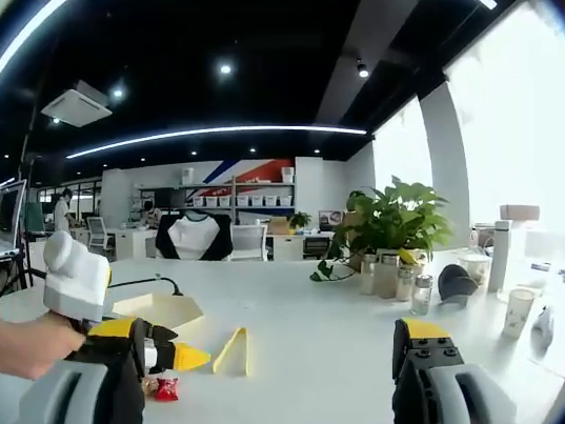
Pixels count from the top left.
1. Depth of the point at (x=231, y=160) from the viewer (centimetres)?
528.4 cm.
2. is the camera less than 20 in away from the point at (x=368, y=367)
Yes.
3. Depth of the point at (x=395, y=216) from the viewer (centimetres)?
57.5 cm.
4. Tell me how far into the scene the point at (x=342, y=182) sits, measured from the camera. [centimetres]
523.7 cm.
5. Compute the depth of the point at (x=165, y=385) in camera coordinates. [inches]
7.1 in.
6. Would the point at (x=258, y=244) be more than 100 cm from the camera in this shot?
Yes.
